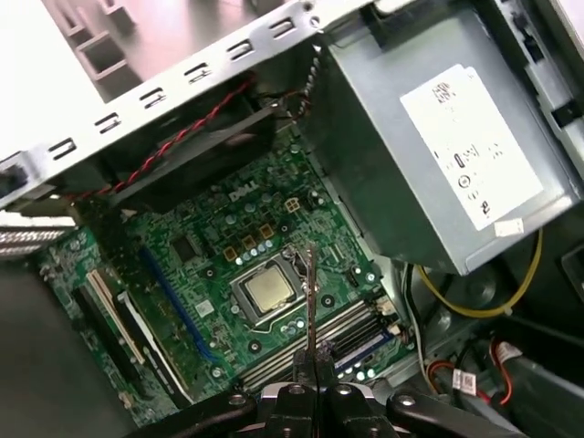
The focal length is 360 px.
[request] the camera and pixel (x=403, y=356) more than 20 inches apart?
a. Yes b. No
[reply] b
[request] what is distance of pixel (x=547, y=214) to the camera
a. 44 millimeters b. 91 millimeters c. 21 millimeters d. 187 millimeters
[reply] d
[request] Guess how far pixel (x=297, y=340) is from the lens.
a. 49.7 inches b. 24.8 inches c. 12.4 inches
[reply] c
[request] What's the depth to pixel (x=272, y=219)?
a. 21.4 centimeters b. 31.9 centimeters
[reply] b
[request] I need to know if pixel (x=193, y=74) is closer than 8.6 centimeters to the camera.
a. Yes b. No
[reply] b
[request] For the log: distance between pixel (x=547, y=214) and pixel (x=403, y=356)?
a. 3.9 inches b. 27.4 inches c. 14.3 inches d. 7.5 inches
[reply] d
